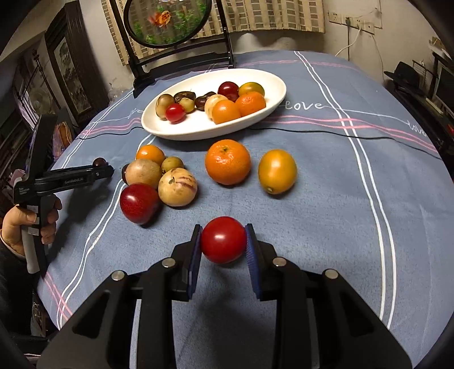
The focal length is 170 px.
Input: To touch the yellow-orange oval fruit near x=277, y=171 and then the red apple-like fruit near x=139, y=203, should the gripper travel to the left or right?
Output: left
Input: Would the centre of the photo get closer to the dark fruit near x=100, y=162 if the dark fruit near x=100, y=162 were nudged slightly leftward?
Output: no
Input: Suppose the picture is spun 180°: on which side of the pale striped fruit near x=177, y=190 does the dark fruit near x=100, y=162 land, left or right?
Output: right
